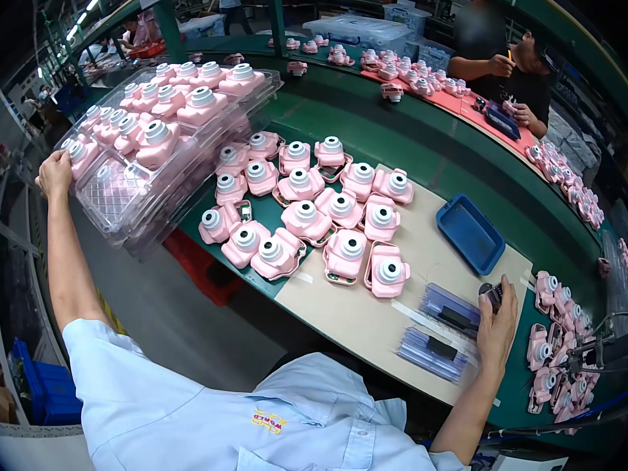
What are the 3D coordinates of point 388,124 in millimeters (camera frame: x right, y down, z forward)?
(198, -291, 568)

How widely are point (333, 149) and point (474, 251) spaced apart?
34.8cm

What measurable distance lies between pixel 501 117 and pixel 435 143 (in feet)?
1.60

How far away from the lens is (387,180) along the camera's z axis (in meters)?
0.44

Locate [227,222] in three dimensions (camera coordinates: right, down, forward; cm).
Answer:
(-14.8, -2.3, 39.8)

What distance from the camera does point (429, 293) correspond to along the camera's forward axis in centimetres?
36.4

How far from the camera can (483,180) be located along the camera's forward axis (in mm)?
507

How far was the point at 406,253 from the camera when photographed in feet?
1.34

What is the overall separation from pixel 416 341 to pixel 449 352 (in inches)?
2.48

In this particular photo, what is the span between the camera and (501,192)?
498mm

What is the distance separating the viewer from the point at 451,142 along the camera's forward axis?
1.827 ft

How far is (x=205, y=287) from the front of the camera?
94.1 cm

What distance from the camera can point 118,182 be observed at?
0.901 feet

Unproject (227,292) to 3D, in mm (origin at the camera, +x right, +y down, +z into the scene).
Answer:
(-390, 258, 1022)

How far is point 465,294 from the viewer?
36.9cm
